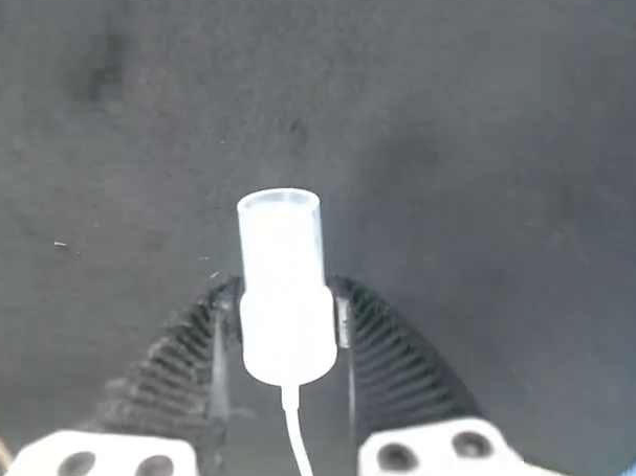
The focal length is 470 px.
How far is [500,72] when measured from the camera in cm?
14.5

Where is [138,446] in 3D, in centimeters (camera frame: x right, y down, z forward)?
(-2.9, 3.4, 7.8)

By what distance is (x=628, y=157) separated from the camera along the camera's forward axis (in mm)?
160

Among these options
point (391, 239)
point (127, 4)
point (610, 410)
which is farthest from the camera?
point (610, 410)

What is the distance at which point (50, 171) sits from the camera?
151 millimetres

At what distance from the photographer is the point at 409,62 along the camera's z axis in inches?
5.60

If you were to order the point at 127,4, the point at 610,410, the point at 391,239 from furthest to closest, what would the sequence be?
the point at 610,410 > the point at 391,239 > the point at 127,4

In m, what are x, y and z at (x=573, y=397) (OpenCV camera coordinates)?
(0.109, 0.068, 0.204)

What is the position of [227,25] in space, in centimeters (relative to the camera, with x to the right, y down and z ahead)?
(-2.6, -6.1, 13.5)

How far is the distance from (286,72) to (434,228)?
73mm

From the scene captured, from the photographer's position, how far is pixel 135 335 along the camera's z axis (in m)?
0.18

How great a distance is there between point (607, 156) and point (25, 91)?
0.606 feet

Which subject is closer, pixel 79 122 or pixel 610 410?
pixel 79 122

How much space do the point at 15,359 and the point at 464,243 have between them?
6.84 inches

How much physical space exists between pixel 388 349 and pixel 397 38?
0.09 m

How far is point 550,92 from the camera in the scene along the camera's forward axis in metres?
0.15

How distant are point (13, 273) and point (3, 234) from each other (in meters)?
0.01

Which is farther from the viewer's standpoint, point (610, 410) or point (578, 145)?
point (610, 410)

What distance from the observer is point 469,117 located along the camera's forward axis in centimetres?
15.1

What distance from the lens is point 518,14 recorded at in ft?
0.45

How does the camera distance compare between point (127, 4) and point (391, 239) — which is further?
point (391, 239)

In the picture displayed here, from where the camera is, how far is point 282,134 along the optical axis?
14.9 cm

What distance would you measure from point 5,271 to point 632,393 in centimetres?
25.3
